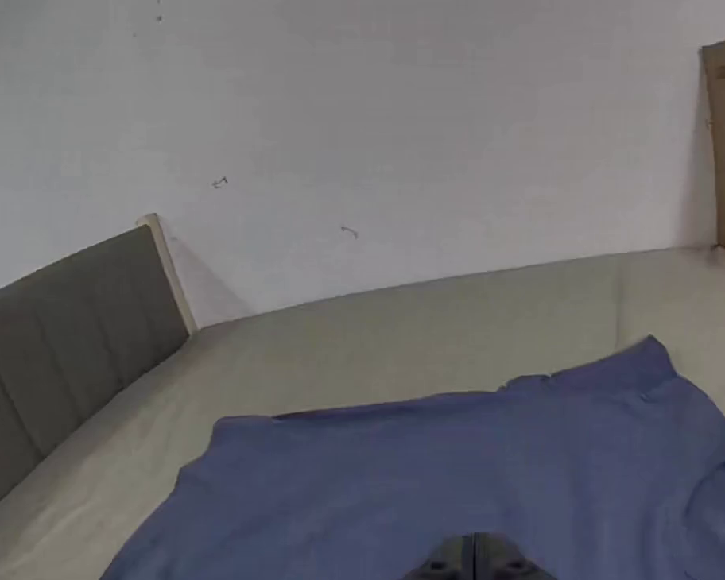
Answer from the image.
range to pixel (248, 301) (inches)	51.8
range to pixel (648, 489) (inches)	12.0
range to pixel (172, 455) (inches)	24.8
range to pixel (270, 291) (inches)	50.5
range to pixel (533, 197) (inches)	39.0
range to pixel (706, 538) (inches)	9.2
